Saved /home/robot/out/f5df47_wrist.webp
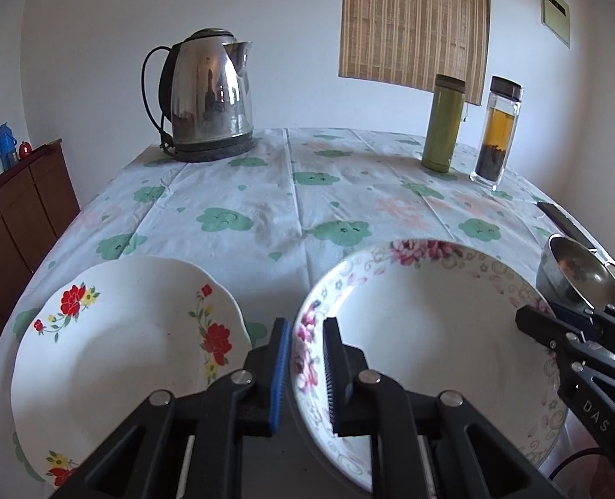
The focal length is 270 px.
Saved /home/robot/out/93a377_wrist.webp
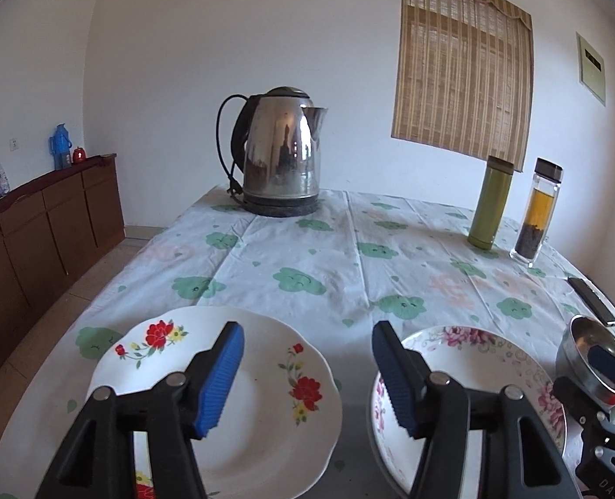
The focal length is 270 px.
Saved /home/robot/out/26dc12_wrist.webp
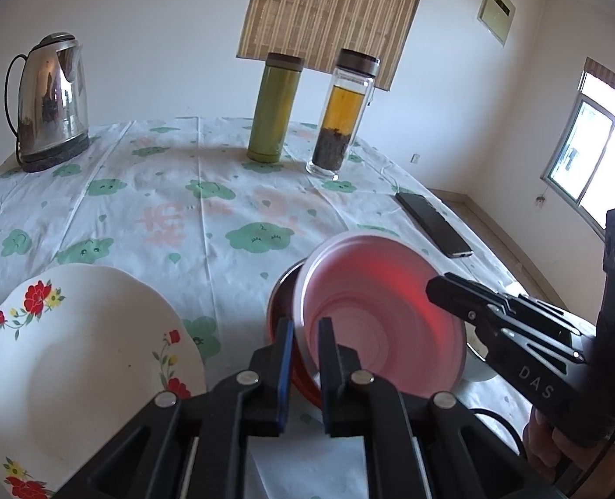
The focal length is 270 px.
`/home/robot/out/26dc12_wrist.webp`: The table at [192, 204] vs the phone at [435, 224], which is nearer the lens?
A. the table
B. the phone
A
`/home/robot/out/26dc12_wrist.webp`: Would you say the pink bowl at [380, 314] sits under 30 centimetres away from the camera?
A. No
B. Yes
B
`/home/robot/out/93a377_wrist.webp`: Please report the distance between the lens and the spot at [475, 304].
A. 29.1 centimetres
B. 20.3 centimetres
A
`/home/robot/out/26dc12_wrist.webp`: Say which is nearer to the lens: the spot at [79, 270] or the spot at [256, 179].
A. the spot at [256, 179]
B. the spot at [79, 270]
B
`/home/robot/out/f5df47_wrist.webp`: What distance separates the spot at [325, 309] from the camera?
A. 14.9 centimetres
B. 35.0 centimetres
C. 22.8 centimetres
A
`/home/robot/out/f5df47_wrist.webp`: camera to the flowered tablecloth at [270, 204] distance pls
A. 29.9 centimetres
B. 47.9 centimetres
A
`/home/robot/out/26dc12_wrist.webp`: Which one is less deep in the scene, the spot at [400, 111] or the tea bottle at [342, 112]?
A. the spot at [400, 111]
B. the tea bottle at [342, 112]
B
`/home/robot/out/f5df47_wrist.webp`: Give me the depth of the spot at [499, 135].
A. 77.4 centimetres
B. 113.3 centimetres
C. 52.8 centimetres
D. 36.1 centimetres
D
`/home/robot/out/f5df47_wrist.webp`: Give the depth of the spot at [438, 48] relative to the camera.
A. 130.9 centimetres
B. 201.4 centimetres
A
